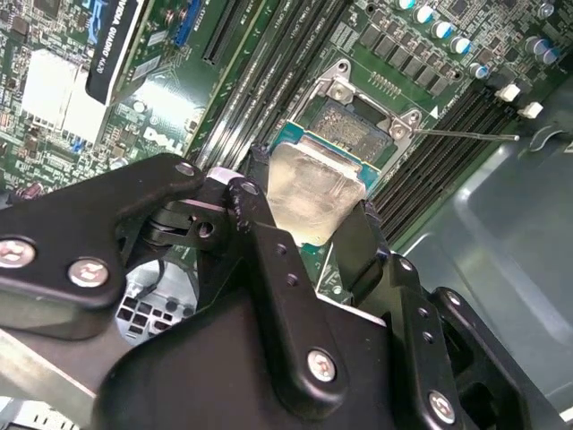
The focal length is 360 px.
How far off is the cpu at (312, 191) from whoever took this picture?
Around 5.7 inches.
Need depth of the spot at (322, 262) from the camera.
About 11.2 inches.
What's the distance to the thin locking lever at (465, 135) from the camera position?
I'd say 8.9 inches.
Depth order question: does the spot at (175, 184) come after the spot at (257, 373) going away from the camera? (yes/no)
Yes
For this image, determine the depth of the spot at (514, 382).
Somewhere near 3.4 inches.
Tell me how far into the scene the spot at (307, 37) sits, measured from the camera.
I'd say 7.7 inches.
